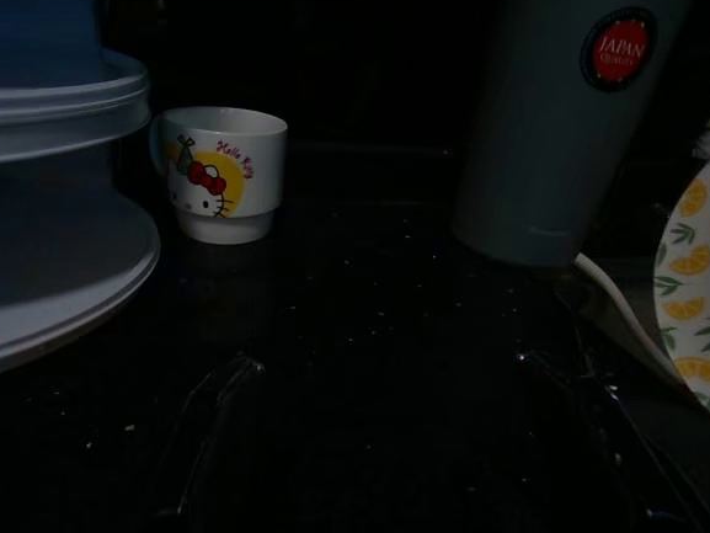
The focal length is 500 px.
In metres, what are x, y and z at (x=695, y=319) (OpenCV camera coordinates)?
(0.187, 0.029, 0.274)

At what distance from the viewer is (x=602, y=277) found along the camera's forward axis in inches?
17.51

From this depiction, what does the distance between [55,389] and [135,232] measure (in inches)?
4.75

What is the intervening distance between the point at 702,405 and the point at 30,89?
0.350m

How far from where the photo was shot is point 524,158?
0.361m

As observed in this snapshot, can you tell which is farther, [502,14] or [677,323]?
[502,14]

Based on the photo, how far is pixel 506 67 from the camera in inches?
13.88

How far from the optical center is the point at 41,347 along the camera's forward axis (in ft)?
0.743

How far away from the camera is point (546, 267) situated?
0.398m

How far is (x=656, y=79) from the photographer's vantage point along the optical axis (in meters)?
0.344

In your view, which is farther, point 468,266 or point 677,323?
point 468,266

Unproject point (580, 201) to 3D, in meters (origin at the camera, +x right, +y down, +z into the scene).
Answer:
(0.168, -0.048, 0.376)

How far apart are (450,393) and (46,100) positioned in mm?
216

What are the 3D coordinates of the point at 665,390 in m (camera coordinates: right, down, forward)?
(0.173, 0.069, 0.277)

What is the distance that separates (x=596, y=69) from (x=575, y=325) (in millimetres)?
165

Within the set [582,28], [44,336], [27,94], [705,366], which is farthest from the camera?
[582,28]

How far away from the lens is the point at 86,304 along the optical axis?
0.246 meters

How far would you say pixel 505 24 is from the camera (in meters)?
0.349

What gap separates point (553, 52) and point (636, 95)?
0.225ft

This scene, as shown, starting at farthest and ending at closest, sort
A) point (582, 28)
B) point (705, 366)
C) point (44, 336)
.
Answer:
point (582, 28), point (705, 366), point (44, 336)

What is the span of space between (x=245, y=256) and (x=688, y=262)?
272mm

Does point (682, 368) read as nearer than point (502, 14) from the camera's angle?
Yes

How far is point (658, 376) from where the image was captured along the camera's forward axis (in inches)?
11.38
